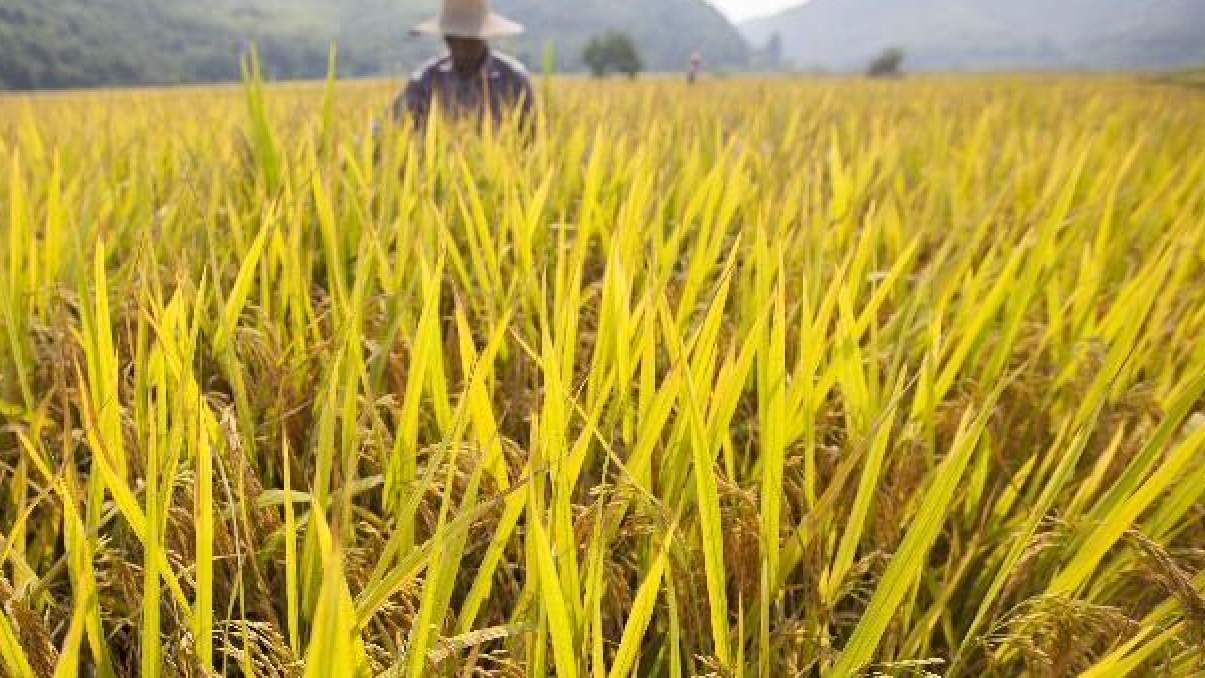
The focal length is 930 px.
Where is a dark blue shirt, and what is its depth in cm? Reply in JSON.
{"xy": [468, 91], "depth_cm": 346.5}
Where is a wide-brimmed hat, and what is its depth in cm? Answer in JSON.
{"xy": [468, 15], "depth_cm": 322.1}
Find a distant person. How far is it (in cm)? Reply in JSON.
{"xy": [468, 63], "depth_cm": 340.7}
